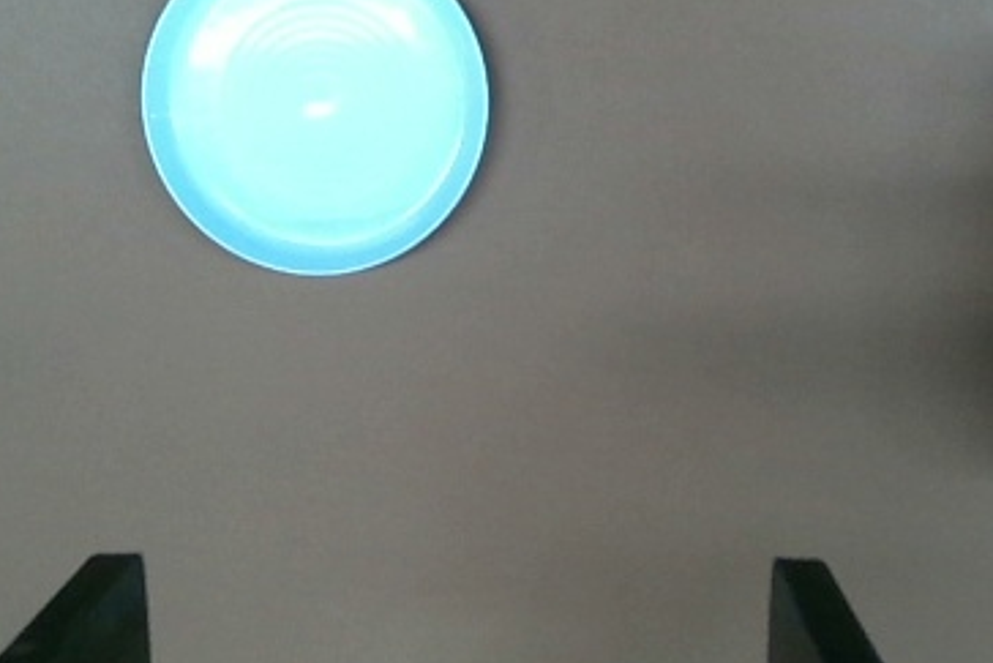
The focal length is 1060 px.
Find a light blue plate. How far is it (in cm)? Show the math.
Location: (312, 91)
Edges: (143, 99), (486, 99)
Span in the image = 486 − 143 = 343 px
Physical span ≈ 18.7 cm
Depth = focal length × physical span / span in the image = 1060 × 18.7 / 343 = 57.8 cm
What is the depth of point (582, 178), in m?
0.58
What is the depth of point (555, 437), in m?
0.60
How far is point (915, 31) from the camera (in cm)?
57.0
